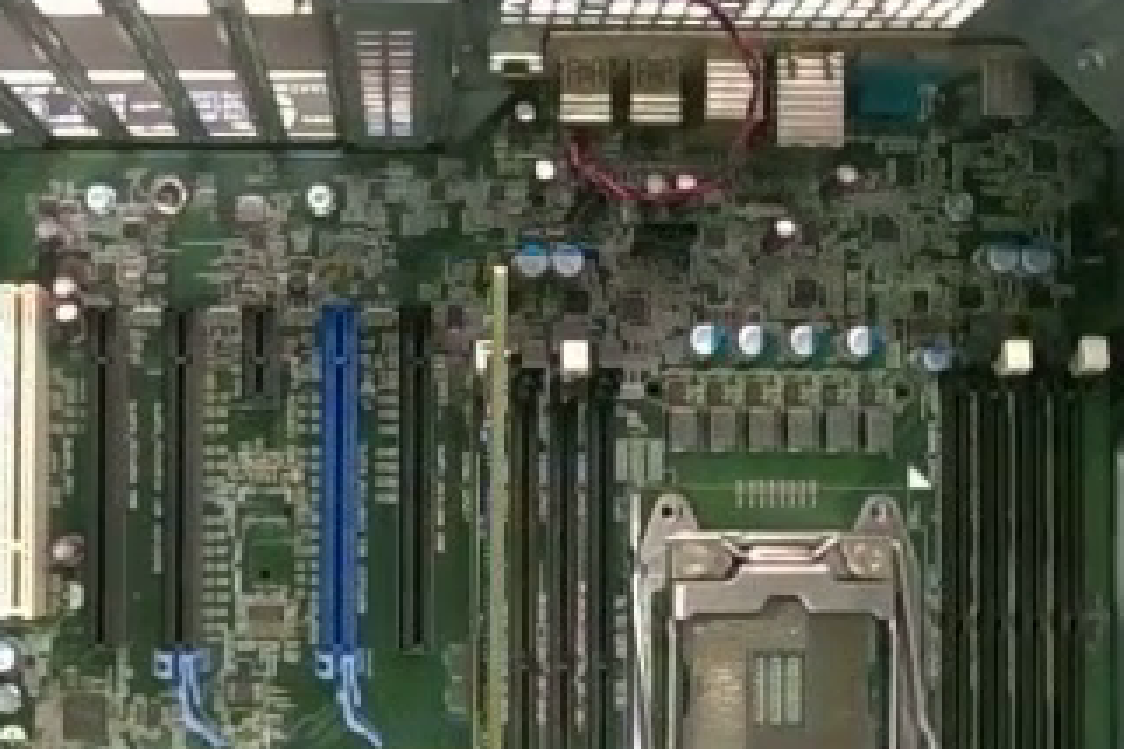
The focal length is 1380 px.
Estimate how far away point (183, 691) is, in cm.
34.7
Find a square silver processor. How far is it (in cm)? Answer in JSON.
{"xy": [786, 733], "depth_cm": 36.1}
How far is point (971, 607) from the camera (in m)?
0.36
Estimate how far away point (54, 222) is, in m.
0.36
